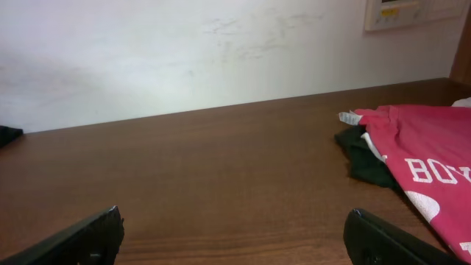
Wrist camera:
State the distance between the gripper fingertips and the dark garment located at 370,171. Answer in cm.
31.0 centimeters, roughly.
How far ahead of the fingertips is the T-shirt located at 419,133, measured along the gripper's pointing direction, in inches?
About 10.6 inches.
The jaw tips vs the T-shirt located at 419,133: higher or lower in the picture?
In the picture, the jaw tips appear lower than the T-shirt located at 419,133.
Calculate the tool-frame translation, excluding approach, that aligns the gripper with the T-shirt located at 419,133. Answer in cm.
The alignment correction needed for the T-shirt located at 419,133 in the gripper frame is 29.3 centimeters right and 8.7 centimeters down.
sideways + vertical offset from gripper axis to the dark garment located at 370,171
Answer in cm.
The gripper should go 19.2 centimeters right and 11.9 centimeters down.
